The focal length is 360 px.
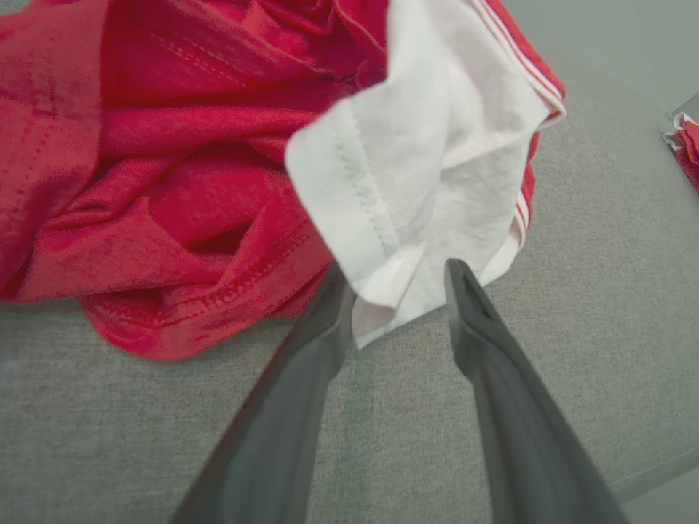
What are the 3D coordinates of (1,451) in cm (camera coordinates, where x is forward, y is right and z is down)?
(10.9, -10.2, 5.6)

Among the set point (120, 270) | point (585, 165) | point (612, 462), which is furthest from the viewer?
point (585, 165)

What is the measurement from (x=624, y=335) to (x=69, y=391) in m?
0.283

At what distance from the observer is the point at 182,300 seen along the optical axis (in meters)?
0.128

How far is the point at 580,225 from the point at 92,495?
0.289 metres

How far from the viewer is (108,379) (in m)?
0.123

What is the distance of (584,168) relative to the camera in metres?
0.271

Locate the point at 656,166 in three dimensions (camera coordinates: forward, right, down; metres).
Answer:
(0.331, 0.321, -0.100)

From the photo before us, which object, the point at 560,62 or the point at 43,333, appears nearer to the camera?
the point at 43,333

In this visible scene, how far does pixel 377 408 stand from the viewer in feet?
0.488

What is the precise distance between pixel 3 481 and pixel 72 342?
4.2cm

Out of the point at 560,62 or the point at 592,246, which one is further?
the point at 560,62

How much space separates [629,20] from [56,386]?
1061 millimetres

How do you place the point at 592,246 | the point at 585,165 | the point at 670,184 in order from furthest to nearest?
the point at 670,184 > the point at 585,165 > the point at 592,246

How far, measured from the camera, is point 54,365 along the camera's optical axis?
0.393ft

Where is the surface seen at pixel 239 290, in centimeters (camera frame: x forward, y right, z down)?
(12.5, -3.7, 1.0)

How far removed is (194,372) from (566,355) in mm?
188

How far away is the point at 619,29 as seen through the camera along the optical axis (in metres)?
0.696

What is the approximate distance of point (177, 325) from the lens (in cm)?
12.4

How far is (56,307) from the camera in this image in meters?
0.124

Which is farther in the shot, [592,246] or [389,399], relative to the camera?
[592,246]

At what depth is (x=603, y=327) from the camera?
0.208 metres

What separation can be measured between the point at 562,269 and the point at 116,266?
0.227 meters
